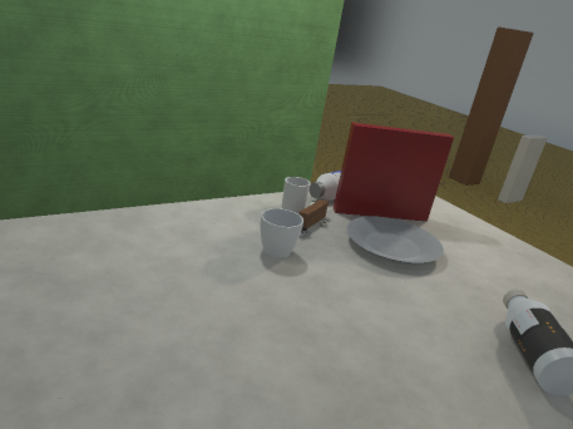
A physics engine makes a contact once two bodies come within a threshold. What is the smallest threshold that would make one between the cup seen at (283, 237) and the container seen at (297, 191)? 12 cm
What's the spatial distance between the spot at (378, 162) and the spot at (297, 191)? 15 cm
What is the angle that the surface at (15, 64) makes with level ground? 90°
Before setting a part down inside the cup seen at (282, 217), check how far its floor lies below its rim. 5 cm
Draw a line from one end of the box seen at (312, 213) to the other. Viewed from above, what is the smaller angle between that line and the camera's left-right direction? 60°
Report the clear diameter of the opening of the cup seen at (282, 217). 6 cm
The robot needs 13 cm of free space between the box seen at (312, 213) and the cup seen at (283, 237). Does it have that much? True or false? False
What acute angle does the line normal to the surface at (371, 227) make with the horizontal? 70°
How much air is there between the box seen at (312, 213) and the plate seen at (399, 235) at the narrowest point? 5 cm
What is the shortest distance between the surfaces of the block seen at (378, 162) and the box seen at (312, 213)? 3 cm
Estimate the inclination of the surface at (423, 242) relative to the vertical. 69°
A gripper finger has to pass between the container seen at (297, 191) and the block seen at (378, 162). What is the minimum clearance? 6 cm
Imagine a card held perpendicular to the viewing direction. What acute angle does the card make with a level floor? 66°
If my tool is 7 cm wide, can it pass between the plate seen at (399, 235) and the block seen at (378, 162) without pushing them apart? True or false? False
